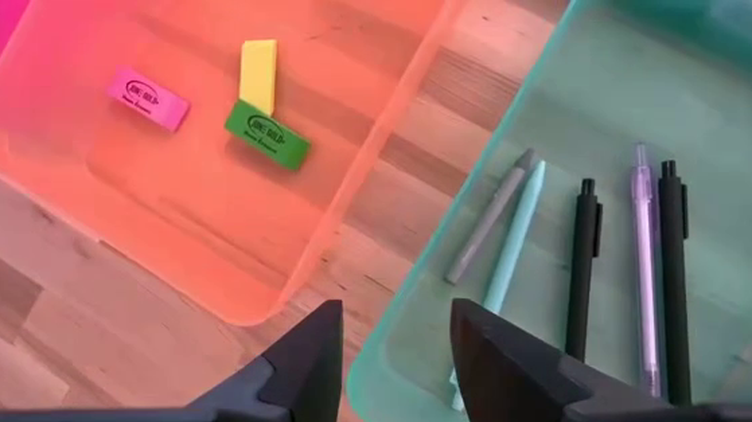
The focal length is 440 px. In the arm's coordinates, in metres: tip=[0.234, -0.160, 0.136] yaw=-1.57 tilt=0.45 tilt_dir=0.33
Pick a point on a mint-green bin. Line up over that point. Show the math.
Mint-green bin: at (716, 81)
Spot straight below the gripper: (419, 291)
Offset right in the picture ≈ 0.163 m
Offset up in the picture ≈ 0.115 m
Picture right, in the arm's axes = (cos(yaw), sin(yaw)) = (cos(-1.57), sin(-1.57)) = (0.001, -1.000)
Picture up, in the arm's axes = (-sin(yaw), cos(yaw)) = (1.000, 0.001)
Move = offset right · picture right + offset up · picture up = 0.163 · (0.001, -1.000) + 0.115 · (1.000, 0.001) = (0.115, -0.163) m
New position = tip + move = (0.234, -0.160) + (0.115, -0.163) = (0.349, -0.323) m
Distance to move = √(0.115² + (-0.163)²) = 0.199 m
Lined up to begin with (within 0.02 m)? 0.199 ≥ 0.02, so no
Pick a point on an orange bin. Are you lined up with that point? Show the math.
Orange bin: at (85, 148)
Spot straight below the gripper: (419, 291)
Offset right in the picture ≈ -0.214 m
Offset up in the picture ≈ 0.091 m
Picture right, in the arm's axes = (cos(yaw), sin(yaw)) = (cos(-1.57), sin(-1.57)) = (0.001, -1.000)
Picture up, in the arm's axes = (-sin(yaw), cos(yaw)) = (1.000, 0.001)
Move = offset right · picture right + offset up · picture up = -0.214 · (0.001, -1.000) + 0.091 · (1.000, 0.001) = (0.091, 0.214) m
New position = tip + move = (0.234, -0.160) + (0.091, 0.214) = (0.325, 0.054) m
Distance to move = √(0.091² + 0.214²) = 0.233 m
Lined up (within 0.02 m)? 0.233 ≥ 0.02, so no
